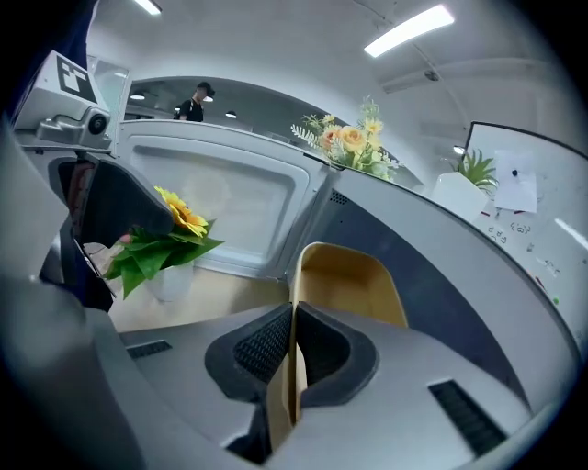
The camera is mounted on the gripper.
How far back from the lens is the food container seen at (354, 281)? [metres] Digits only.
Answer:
0.164
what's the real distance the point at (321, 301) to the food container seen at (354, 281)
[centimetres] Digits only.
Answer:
5.2
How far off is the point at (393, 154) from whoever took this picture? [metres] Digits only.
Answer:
2.779
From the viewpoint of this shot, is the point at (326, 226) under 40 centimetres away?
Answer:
yes
